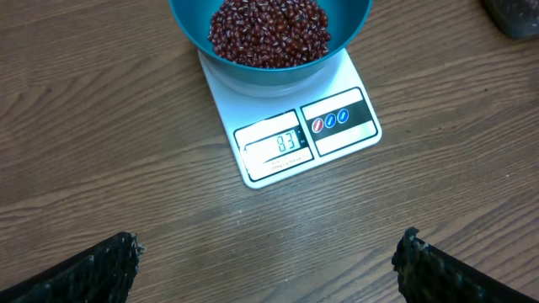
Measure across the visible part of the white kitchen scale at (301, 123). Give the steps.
Real size ≈ 15.0 cm
Opposite edges: (223, 123), (356, 73)
Size in pixels = √((356 − 223)² + (123 − 73)²) = 142 px
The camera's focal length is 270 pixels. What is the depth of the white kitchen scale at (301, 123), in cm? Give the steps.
Distance from the camera = focal length × real size ÷ size in pixels = 270 × 15.0 ÷ 142 = 28.5 cm
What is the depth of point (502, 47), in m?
0.326
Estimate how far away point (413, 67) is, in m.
0.318
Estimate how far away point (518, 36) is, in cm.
32.0
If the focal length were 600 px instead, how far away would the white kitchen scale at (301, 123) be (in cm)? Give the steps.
Distance from the camera = focal length × real size ÷ size in pixels = 600 × 15.0 ÷ 142 = 63.4 cm
